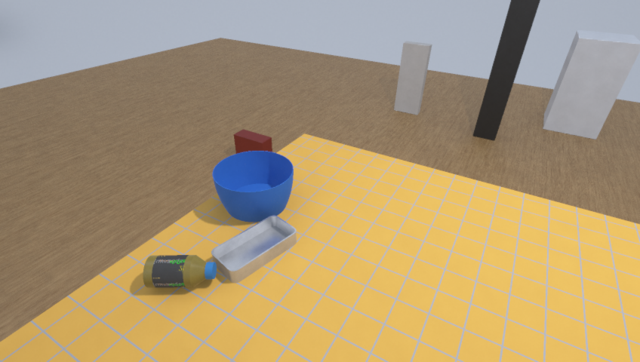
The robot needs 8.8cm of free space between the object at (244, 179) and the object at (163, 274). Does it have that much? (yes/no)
yes
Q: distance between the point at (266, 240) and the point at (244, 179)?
21.9cm
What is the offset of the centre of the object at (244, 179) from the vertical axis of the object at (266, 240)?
16.9cm
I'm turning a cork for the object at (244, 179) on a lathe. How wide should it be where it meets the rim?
17.9cm
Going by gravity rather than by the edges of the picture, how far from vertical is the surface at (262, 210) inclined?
13°
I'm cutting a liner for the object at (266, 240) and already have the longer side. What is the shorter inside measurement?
7.3cm
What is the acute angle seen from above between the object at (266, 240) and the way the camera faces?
43°
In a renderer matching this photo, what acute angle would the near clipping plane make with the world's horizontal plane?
57°
